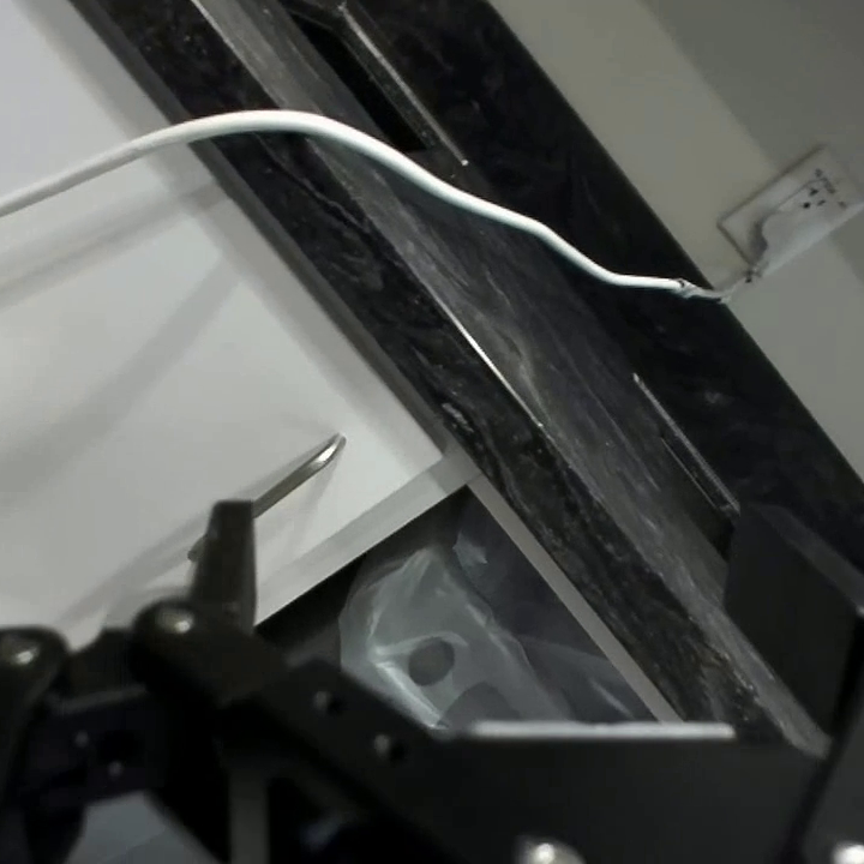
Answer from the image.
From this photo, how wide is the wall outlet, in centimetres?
7.8 centimetres.
